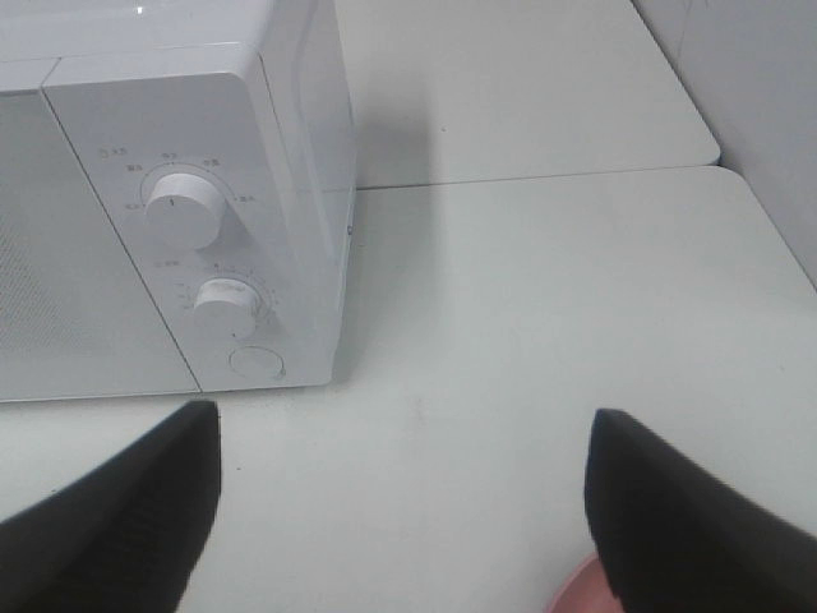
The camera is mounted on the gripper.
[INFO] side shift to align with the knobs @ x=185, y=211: Left by 4.1 inches
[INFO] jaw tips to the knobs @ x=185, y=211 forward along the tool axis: 7.9 inches
